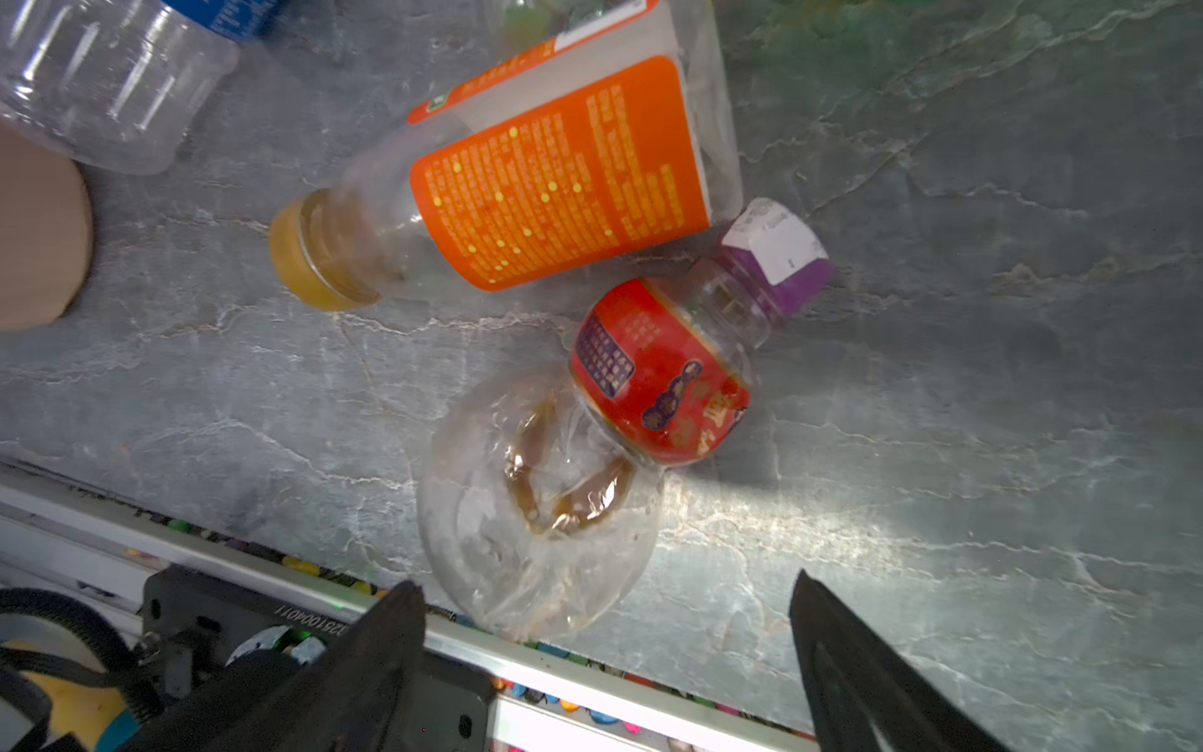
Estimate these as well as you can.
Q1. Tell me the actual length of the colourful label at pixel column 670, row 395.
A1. 5.1 cm

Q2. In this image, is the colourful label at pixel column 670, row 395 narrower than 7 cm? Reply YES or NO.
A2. YES

